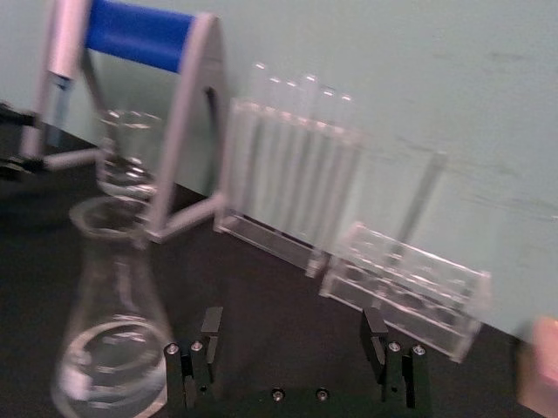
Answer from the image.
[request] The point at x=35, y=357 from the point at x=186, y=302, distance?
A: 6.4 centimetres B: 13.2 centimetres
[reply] B
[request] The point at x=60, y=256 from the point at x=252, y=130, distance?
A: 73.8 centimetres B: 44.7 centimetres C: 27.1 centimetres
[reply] C
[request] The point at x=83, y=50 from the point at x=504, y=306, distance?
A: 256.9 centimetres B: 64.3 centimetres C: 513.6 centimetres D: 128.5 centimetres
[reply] B
